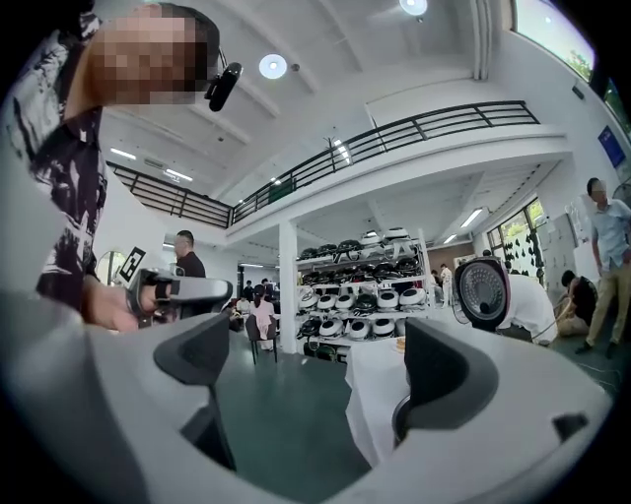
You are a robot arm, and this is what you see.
camera to point (224, 246) distance pls
Answer in feet. Digits only.
13.7
What distance separates point (298, 329) from the camera, in feet? Digits only.
7.7
What's the distance from my viewpoint to point (368, 325), in feet? Digits only.
6.3
